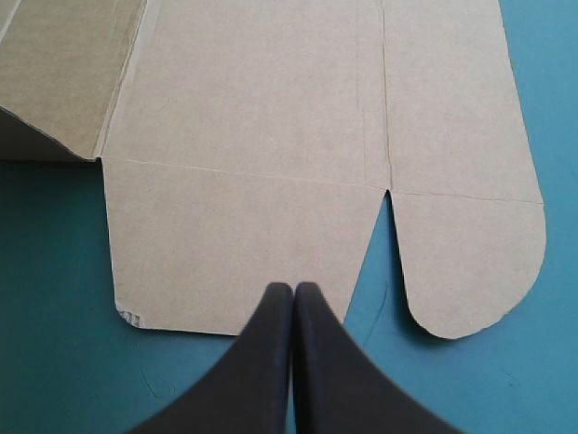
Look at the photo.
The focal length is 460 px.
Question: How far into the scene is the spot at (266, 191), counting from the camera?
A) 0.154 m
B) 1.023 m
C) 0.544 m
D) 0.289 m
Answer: D

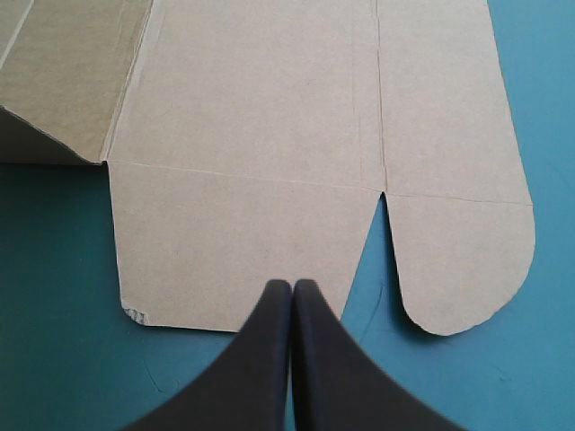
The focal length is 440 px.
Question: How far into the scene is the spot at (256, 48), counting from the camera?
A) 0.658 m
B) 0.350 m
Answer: B

